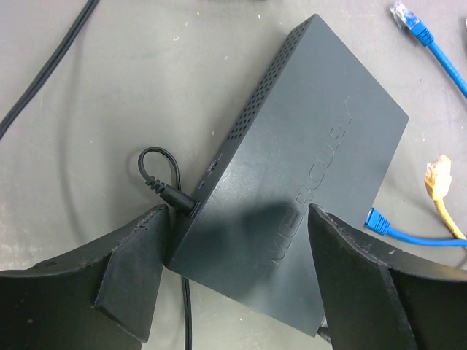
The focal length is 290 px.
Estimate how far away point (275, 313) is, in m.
0.15
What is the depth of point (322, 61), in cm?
16.2
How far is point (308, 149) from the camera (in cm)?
15.8
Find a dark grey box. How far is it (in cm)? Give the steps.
Pixel: (314, 138)
Edge pixels: (235, 299), (351, 54)
Size in pixels = √((351 − 235)² + (299 − 54)²) = 271 px
Real size ≈ 15.4 cm
Depth = focal length × real size / size in pixels = 290 × 15.4 / 271 = 16.5 cm
